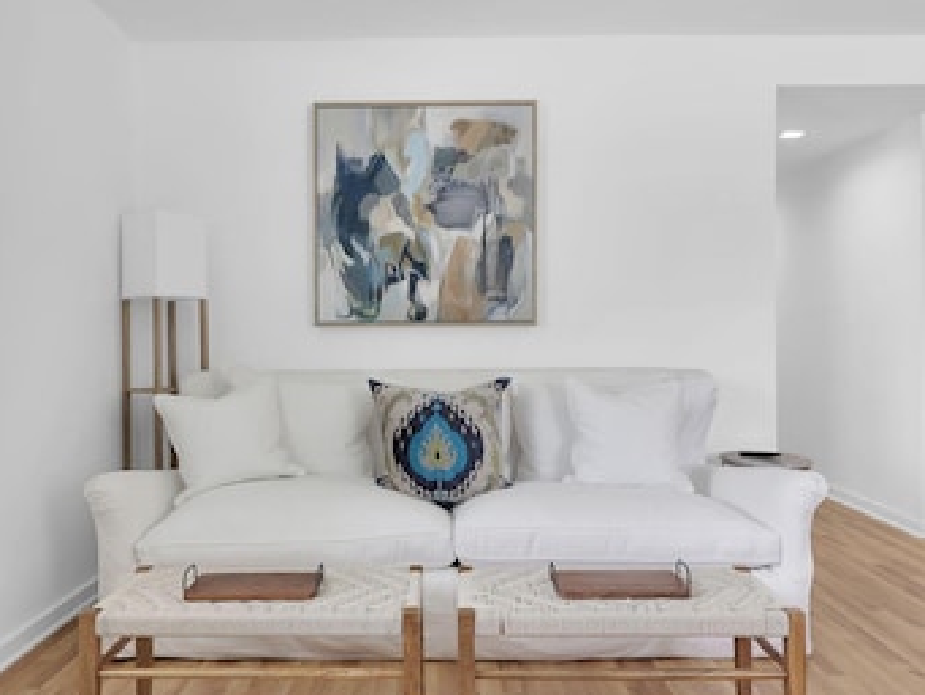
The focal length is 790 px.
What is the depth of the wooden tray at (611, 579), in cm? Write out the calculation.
Endpoints: (551, 582), (691, 581)
Physical size ≈ 35.5 cm
Apparent size = √((691 − 551)² + (582 − 581)²) = 140 px
Distance from the camera = focal length × physical size / apparent size = 790 × 35.5 / 140 = 200.3 cm
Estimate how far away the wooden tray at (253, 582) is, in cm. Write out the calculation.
Endpoints: (182, 583), (323, 583)
Physical size ≈ 36.1 cm
Apparent size = 323 − 182 = 141 px
Distance from the camera = focal length × physical size / apparent size = 790 × 36.1 / 141 = 202.3 cm
